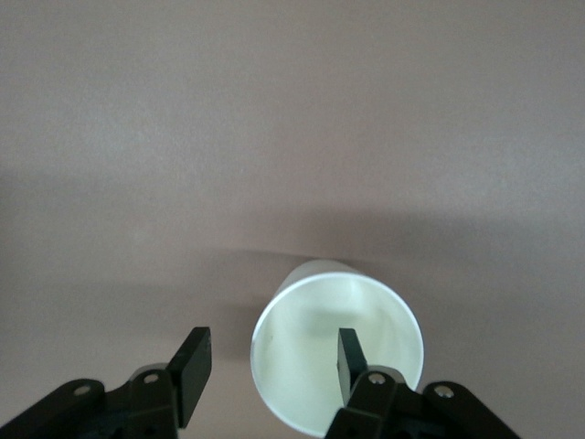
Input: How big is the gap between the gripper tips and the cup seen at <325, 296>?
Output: 3.1 inches
